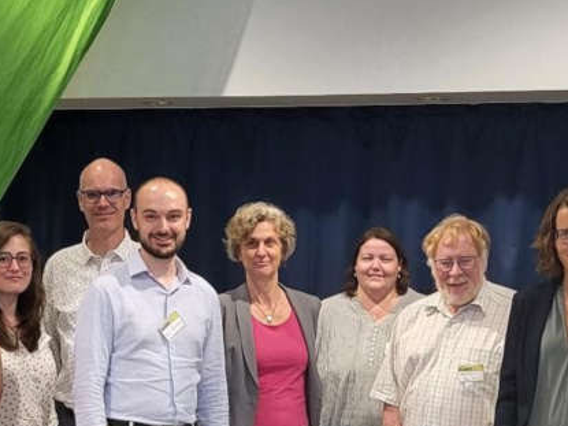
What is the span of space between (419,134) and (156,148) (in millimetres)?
1057

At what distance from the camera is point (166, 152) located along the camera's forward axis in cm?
420

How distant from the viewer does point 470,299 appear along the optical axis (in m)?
3.11

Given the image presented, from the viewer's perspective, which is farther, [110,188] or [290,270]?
[290,270]

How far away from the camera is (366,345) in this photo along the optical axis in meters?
3.37

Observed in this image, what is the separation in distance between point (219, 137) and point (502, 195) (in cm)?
112

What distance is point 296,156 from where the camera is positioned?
13.4 ft

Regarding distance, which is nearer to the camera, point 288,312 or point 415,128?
point 288,312

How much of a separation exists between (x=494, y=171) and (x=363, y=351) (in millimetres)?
926

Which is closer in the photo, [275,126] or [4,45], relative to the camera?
[4,45]

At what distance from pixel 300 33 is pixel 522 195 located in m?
1.01

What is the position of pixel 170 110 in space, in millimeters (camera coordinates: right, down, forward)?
(-454, -410, 4147)

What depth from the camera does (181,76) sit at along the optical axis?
366 centimetres

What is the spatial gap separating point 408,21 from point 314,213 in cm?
88

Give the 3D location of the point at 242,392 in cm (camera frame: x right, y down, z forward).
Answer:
(-12, 54, 316)

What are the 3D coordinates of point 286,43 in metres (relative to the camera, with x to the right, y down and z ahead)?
(0.01, -0.59, 3.60)

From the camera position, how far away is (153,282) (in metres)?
2.92

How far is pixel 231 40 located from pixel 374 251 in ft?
2.96

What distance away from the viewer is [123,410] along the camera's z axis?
9.38ft

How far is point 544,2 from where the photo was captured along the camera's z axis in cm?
343

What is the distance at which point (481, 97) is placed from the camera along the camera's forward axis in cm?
366
